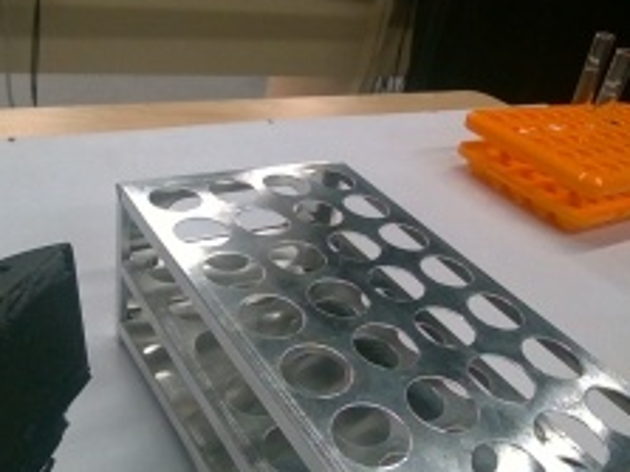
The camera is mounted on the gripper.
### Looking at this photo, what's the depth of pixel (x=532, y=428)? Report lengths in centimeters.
15.5 cm

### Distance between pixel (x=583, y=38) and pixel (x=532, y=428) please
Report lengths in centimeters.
134.3 cm

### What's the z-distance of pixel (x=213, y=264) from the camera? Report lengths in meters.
0.192 m

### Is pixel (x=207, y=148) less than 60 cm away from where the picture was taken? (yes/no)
Yes

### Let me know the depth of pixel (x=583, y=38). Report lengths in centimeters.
130.5 cm

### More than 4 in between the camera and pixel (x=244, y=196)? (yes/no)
Yes

